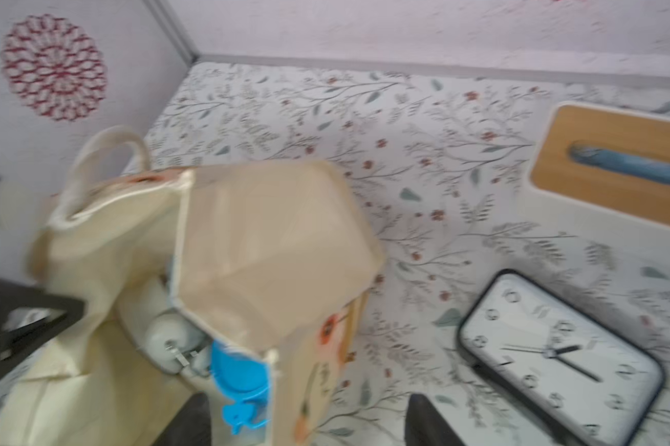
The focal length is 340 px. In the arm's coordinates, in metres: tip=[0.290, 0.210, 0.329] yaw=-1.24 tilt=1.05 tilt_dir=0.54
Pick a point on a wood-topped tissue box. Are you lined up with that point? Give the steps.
Wood-topped tissue box: at (647, 172)
Spot straight below the gripper: (414, 438)
Error right in the image ≈ 0.263 m
Error up in the image ≈ 0.213 m
Image right, in the arm's axes = (cos(yaw), sin(yaw)) = (cos(-1.24), sin(-1.24)) = (0.325, -0.946)
Image up, in the arm's axes = (-sin(yaw), cos(yaw)) = (0.946, 0.325)
Move = error right × image right + error up × image up = 0.263 × (0.325, -0.946) + 0.213 × (0.946, 0.325) = (0.287, -0.180) m
New position = tip + move = (0.290, 0.210) + (0.287, -0.180) = (0.577, 0.030) m
Distance to move = √(0.287² + (-0.180)²) = 0.339 m
Lined up (within 0.02 m)? 0.339 ≥ 0.02, so no
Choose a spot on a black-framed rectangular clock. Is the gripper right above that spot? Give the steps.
Black-framed rectangular clock: at (559, 360)
Spot straight below the gripper: (414, 438)
Error right in the image ≈ 0.142 m
Error up in the image ≈ 0.058 m
Image right, in the arm's axes = (cos(yaw), sin(yaw)) = (cos(-1.24), sin(-1.24)) = (0.325, -0.946)
Image up, in the arm's axes = (-sin(yaw), cos(yaw)) = (0.946, 0.325)
Move = error right × image right + error up × image up = 0.142 × (0.325, -0.946) + 0.058 × (0.946, 0.325) = (0.101, -0.115) m
New position = tip + move = (0.290, 0.210) + (0.101, -0.115) = (0.391, 0.095) m
Distance to move = √(0.101² + (-0.115)²) = 0.153 m
Lined up (within 0.02 m)? 0.153 ≥ 0.02, so no
